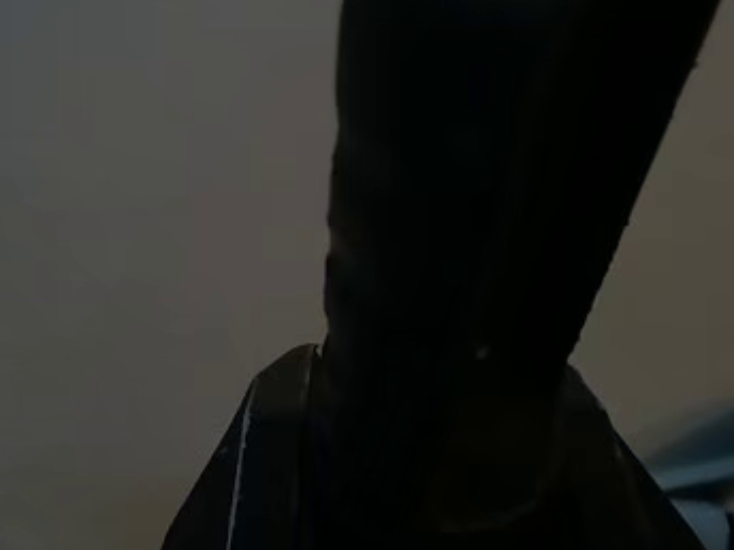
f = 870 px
Which of the point at 3,47 or the point at 357,395 is the shorter distance from the camera?
A) the point at 357,395 B) the point at 3,47
-> A
What's the camera depth reading for the point at 80,331?
A) 28.3 inches B) 20.1 inches C) 10.1 inches D) 14.3 inches
-> D
Measure how much further back the point at 195,43 is relative to the point at 235,429.
A) 3.2 inches B) 4.9 inches C) 7.4 inches
-> C
how far between the point at 197,99 and the point at 80,331
A) 22.7 inches B) 5.1 inches C) 13.8 inches D) 8.4 inches
-> B
For the point at 197,99 and the point at 485,521, whose distance to the camera is larger?
A) the point at 485,521 B) the point at 197,99
-> B
